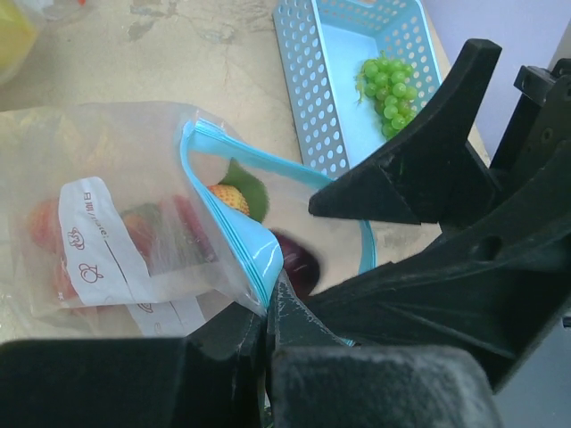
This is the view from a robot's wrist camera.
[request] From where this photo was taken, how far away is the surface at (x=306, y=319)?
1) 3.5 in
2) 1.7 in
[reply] 1
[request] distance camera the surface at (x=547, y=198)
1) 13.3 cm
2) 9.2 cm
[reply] 2
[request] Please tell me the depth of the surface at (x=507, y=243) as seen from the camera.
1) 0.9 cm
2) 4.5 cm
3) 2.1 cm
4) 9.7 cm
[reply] 4
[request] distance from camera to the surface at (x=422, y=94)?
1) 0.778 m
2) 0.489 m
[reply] 2
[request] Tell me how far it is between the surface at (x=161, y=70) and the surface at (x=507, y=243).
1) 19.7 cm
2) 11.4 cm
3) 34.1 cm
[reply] 3
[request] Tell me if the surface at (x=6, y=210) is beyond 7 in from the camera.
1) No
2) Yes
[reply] 2
